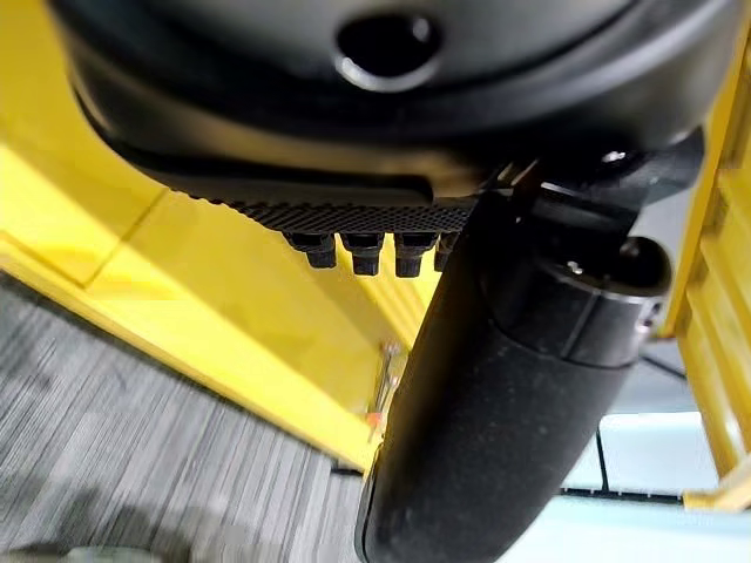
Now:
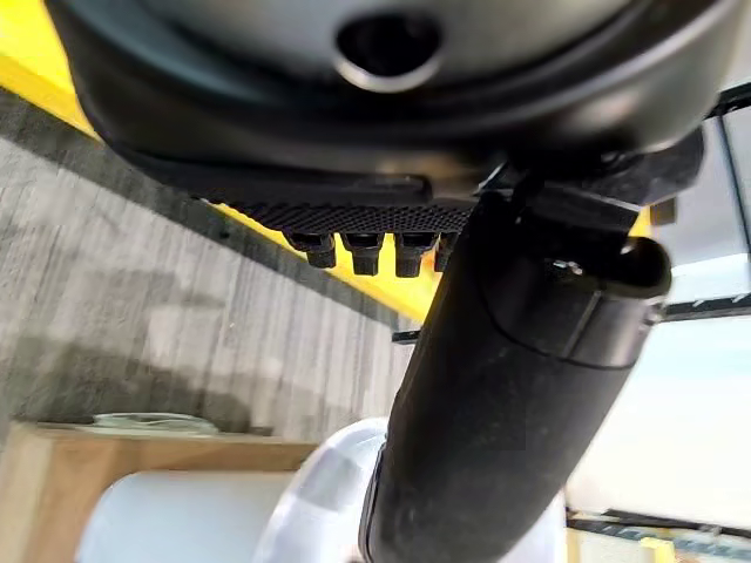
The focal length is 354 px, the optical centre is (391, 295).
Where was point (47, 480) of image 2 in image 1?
out of view
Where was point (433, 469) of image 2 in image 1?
on the gripper
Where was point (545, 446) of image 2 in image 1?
on the gripper
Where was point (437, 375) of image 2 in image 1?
on the gripper
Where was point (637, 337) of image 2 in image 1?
on the gripper
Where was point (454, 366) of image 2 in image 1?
on the gripper
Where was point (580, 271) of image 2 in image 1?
on the gripper
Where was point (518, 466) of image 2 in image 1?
on the gripper
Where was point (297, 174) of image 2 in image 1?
on the gripper
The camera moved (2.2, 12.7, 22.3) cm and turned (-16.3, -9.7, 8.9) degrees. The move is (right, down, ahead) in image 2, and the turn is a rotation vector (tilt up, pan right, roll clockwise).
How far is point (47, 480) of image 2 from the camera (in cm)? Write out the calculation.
Match in image 1: out of view, so can't triangulate
Depth by eye: about 24.9 cm
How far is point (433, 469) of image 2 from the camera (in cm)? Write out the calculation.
Match in image 1: it moves with the camera, so can't triangulate
Depth by eye: about 6.7 cm
